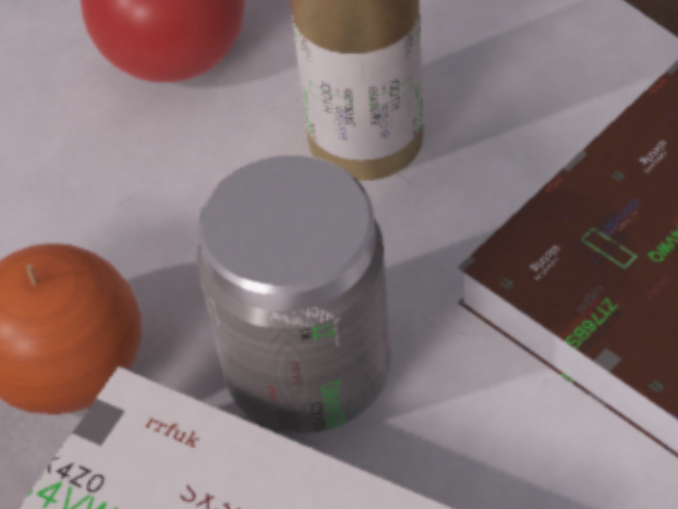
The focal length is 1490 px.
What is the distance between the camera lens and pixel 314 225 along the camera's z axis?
552 mm

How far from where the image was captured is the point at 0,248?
685 mm

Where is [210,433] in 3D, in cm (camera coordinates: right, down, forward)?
(-4.8, 6.7, 56.1)

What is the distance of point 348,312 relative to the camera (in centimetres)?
55.4

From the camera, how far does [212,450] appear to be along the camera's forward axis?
21.91 inches

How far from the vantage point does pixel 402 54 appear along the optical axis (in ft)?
2.100

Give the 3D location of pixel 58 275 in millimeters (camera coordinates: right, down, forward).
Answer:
(-109, 8, 594)

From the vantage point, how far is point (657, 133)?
2.187 feet

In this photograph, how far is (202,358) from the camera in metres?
0.642

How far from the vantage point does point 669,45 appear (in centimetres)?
73.6

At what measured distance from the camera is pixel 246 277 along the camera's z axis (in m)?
0.539
